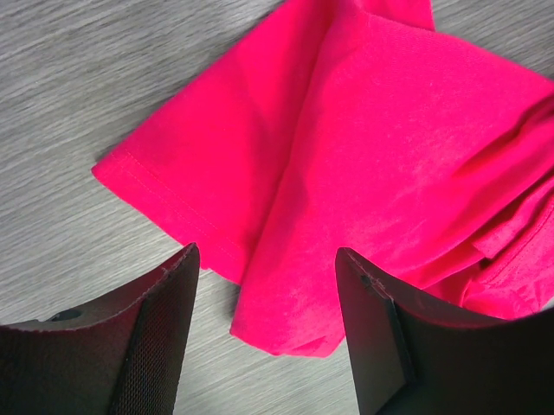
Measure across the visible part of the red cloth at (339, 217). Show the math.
Physical size ≈ 22.2 cm
Endpoints: (237, 306), (516, 65)
Apparent size = √((516 − 237)² + (306 − 65)²) = 369 px
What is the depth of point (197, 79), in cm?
16.5
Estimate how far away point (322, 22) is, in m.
0.163
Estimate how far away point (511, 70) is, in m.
0.197
